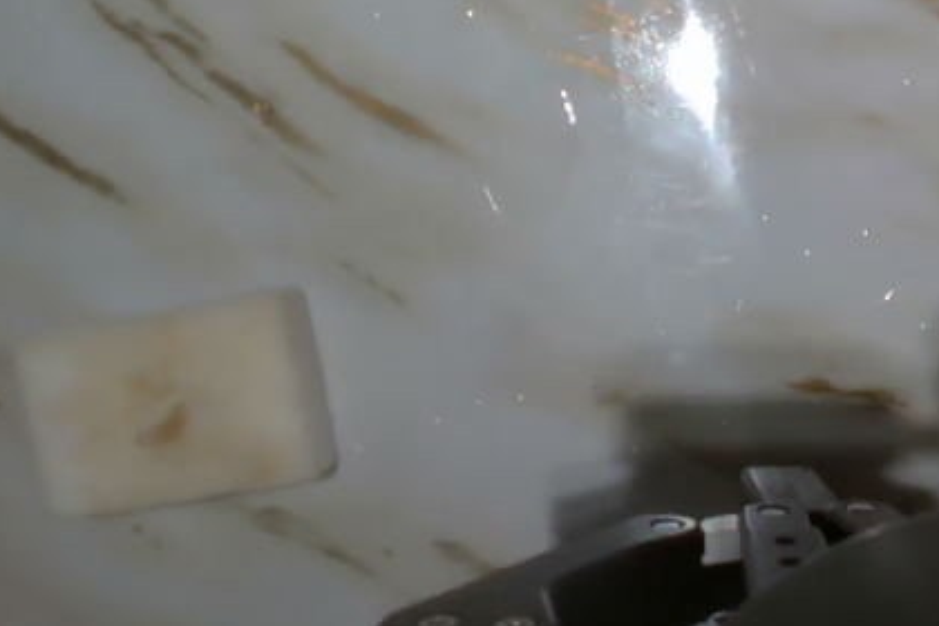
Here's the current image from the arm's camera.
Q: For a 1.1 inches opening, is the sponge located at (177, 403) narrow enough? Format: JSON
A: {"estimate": false}
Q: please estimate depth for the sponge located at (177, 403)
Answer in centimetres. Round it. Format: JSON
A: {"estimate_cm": 36}
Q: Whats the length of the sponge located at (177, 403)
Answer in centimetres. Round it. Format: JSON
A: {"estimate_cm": 10}
